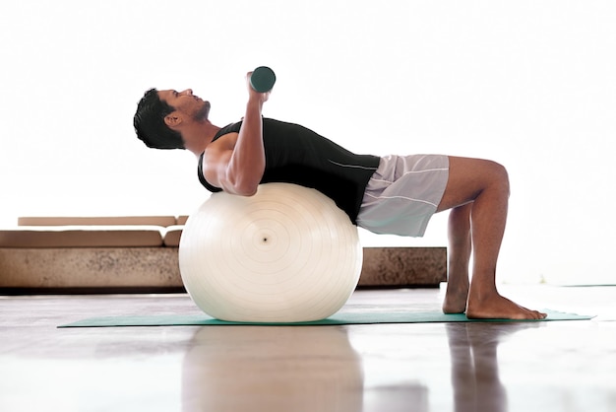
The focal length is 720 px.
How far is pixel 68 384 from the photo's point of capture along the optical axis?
4.03ft

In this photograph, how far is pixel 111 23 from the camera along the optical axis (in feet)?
19.4

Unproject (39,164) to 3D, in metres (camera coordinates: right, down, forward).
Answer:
(-2.13, -0.33, 5.70)

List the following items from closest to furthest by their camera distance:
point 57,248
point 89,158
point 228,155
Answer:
point 228,155 → point 57,248 → point 89,158

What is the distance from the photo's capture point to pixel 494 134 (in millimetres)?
6086

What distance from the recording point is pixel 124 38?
591cm

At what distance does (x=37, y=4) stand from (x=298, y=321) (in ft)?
15.4

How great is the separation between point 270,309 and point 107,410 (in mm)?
1174

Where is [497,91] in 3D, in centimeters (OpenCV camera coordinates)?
(163, -99, 618)

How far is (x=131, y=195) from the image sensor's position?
18.8ft

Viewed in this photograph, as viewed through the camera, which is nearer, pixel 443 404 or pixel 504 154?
pixel 443 404

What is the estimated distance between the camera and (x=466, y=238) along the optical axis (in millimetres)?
2496

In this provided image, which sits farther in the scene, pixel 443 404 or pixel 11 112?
pixel 11 112

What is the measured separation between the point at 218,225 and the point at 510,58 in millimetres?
4746

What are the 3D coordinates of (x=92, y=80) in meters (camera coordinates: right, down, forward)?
(-1.76, -1.02, 5.86)

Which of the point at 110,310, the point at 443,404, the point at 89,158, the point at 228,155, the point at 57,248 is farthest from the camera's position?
the point at 89,158

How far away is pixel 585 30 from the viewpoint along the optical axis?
20.9 feet

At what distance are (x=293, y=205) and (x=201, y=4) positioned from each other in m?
4.27

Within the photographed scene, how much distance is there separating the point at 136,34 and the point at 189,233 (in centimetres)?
408

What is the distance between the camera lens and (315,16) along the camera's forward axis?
6086mm

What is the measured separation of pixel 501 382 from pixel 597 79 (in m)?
5.74

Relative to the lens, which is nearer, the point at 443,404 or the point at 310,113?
the point at 443,404

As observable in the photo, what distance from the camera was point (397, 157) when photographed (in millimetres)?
2369
